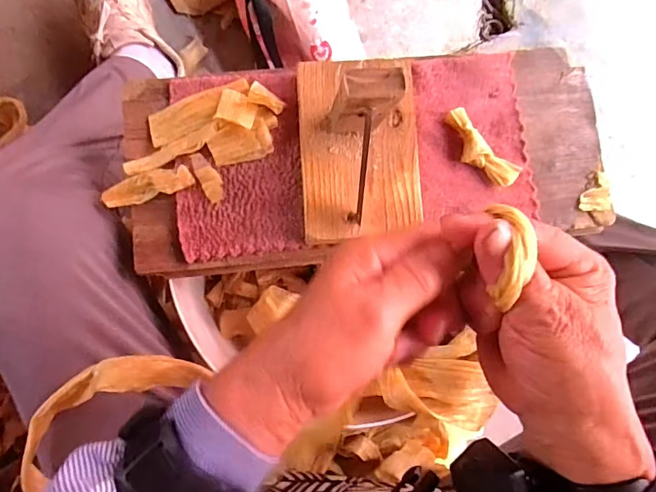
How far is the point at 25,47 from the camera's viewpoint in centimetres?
68.7

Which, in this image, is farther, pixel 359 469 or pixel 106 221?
pixel 359 469

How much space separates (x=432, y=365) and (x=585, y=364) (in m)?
0.180

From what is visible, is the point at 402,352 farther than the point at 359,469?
No

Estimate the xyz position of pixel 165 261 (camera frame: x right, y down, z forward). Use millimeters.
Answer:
(-127, 13, 362)

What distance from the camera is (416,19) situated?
2.406 ft

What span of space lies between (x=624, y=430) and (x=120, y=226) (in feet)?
1.196

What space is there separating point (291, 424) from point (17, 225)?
0.237 metres

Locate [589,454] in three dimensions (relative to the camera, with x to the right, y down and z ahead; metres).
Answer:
(0.120, 0.096, 0.216)

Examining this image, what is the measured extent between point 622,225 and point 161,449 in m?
0.501

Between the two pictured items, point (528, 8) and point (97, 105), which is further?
point (528, 8)

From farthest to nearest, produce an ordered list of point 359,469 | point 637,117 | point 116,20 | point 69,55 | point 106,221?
point 637,117, point 69,55, point 116,20, point 359,469, point 106,221

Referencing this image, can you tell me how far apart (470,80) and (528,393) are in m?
0.261

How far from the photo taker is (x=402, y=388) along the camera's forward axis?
366 mm

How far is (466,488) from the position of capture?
24.1cm

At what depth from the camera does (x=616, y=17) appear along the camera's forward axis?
81.6 centimetres

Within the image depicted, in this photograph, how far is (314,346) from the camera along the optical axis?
205 millimetres

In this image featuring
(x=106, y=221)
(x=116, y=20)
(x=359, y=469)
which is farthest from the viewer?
(x=116, y=20)

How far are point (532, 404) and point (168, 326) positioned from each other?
0.966ft

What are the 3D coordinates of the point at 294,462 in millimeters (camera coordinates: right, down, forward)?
(-32, 206, 442)

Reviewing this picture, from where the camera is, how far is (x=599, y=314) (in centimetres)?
21.2

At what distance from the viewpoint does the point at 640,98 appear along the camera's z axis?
0.815 metres

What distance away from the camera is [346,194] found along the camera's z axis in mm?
356
